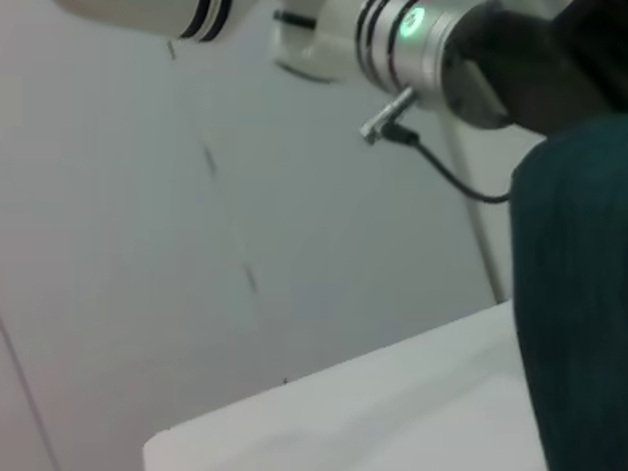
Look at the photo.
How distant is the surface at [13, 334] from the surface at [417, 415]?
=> The distance from the surface at [417, 415] to the surface at [13, 334] is 0.98 meters.
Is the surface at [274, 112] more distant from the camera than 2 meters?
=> no
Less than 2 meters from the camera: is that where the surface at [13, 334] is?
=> yes
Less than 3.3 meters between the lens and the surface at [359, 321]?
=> yes
